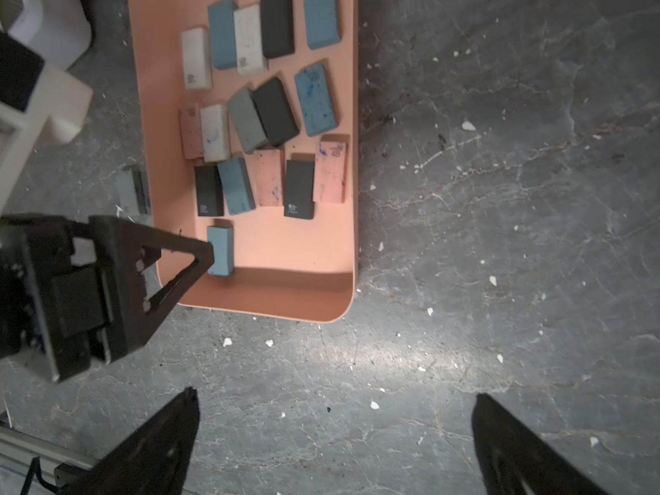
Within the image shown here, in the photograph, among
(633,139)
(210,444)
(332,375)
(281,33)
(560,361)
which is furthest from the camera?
(210,444)

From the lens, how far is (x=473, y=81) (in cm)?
19.1

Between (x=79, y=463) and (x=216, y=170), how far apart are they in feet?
1.573

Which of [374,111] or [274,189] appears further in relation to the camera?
[274,189]

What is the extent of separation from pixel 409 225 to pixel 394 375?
0.123 m

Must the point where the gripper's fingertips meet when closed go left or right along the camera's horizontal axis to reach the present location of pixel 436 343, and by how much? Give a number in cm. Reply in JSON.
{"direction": "right", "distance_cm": 8.3}

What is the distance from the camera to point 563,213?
7.22 inches

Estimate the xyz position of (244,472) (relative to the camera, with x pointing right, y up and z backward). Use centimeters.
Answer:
(-9.6, -23.8, -31.6)

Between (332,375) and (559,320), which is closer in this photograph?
(559,320)

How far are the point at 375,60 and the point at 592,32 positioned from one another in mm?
136

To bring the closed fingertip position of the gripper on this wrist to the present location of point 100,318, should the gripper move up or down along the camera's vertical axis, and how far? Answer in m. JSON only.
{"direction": "up", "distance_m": 0.018}

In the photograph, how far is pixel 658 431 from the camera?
18.4 centimetres

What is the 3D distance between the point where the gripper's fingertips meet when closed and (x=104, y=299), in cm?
12.7

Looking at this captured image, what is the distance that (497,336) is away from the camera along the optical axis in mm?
208

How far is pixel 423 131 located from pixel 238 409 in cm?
31.6

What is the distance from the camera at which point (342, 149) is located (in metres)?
0.217

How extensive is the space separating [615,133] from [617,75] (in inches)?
1.27

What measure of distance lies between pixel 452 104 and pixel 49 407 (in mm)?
652

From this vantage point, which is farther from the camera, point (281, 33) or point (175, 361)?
point (175, 361)

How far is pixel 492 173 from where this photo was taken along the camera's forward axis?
0.194 metres

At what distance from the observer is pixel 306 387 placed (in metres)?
0.273

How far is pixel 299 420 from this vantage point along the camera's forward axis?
28.2 centimetres

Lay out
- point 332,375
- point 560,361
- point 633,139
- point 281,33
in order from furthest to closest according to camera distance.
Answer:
1. point 332,375
2. point 281,33
3. point 560,361
4. point 633,139

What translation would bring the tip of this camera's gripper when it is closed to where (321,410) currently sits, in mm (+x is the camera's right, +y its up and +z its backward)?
(-12, -98, -176)

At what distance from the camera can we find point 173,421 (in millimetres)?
82

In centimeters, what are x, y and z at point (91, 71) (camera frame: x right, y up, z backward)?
(-26.1, 18.0, -31.3)

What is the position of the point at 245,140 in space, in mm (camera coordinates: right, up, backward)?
(-73, 86, -243)
